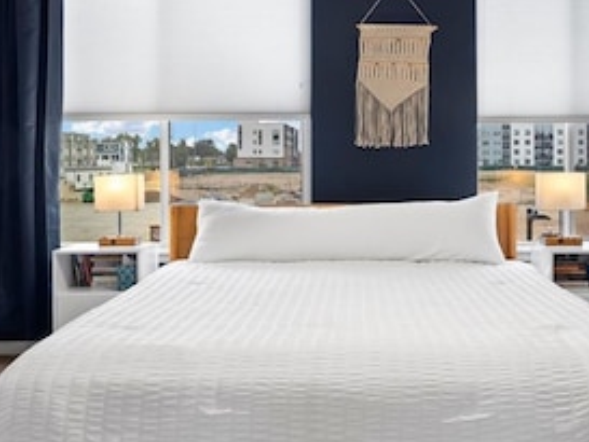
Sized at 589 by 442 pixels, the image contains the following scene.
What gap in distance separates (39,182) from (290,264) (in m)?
1.66

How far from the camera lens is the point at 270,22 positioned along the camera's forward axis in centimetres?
428

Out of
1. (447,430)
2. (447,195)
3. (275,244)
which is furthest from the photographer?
(447,195)

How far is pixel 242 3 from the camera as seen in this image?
14.1 ft

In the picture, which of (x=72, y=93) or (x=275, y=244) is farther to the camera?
(x=72, y=93)

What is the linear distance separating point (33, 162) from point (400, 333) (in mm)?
2827

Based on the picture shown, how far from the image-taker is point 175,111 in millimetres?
4365

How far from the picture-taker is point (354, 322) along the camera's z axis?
2181 millimetres

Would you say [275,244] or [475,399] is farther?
[275,244]

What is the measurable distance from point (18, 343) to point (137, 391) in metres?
2.79

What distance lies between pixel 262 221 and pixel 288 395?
72.8 inches

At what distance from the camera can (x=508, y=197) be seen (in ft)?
14.1

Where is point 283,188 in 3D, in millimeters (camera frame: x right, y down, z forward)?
(-56, -188, 4397)

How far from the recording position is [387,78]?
4.13 m

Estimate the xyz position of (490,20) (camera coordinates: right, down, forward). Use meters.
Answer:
(1.09, -1.11, 4.17)

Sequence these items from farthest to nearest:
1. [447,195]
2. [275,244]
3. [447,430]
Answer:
1. [447,195]
2. [275,244]
3. [447,430]

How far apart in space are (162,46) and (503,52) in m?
1.90

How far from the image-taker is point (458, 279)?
9.61 ft

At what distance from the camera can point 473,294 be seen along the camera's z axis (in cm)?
261

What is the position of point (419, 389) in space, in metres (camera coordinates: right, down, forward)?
(0.28, 0.38, 1.75)

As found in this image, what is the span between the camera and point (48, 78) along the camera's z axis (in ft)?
13.9

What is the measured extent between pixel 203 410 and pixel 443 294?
1.11 m

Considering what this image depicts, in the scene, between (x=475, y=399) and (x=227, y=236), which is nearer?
(x=475, y=399)
